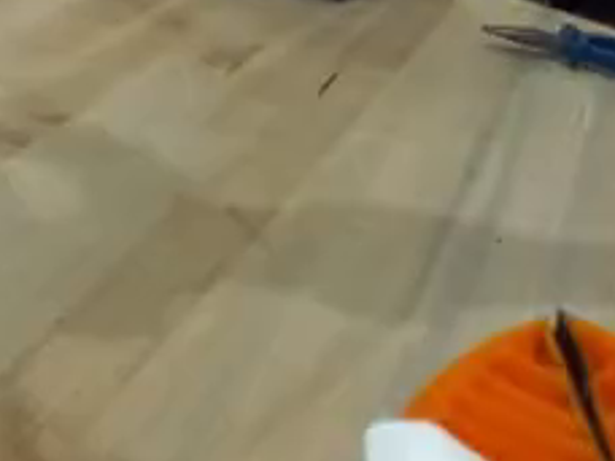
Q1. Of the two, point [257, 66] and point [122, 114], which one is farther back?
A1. Point [257, 66] is the more distant one.

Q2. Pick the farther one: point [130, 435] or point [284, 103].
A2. Point [284, 103].

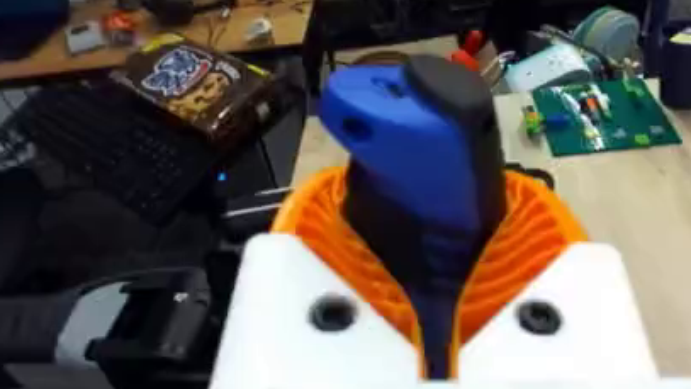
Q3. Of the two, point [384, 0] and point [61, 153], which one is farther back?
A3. Point [384, 0] is the more distant one.

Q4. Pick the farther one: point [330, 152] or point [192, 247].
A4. Point [192, 247].

